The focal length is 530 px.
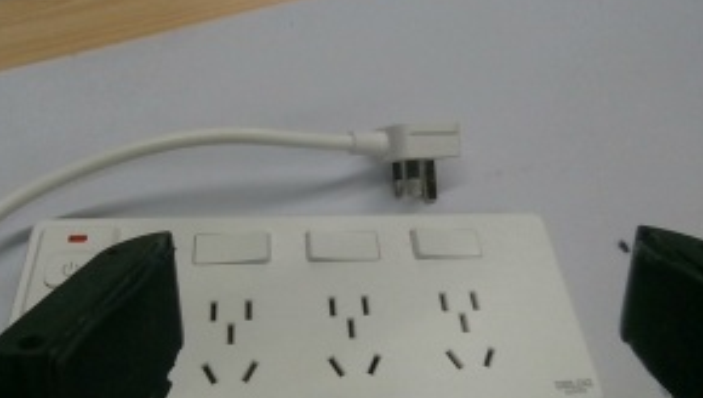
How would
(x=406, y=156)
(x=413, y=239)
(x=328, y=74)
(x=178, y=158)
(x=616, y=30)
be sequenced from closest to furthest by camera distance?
(x=413, y=239) < (x=406, y=156) < (x=178, y=158) < (x=328, y=74) < (x=616, y=30)

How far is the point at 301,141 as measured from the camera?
0.761 feet

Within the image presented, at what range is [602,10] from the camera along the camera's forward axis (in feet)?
1.303

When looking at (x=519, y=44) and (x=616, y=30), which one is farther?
(x=616, y=30)

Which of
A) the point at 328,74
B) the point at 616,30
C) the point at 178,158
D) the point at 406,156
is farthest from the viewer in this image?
the point at 616,30

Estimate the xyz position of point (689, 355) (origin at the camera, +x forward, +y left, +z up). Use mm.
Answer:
(79, -52, -24)

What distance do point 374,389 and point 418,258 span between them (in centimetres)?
5.8

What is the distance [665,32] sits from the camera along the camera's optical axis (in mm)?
392

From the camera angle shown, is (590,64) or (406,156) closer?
(406,156)

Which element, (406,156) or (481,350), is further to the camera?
(406,156)

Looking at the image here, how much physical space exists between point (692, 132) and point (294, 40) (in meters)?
0.252

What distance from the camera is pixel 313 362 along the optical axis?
0.185m

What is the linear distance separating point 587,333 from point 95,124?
0.258 metres

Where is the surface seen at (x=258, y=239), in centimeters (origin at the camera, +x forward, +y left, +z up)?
(20.9, 3.7, -1.6)

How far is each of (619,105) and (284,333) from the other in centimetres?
26.4

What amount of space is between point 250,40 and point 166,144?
130 mm

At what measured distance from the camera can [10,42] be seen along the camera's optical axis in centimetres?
32.5

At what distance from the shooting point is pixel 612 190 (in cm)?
28.9

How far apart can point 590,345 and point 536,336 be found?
0.145 feet

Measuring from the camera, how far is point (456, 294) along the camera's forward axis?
208 millimetres

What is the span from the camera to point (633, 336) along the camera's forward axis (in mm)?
91

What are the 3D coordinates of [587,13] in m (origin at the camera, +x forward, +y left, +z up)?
(0.393, -0.174, 0.136)

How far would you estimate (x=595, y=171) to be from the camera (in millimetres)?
295
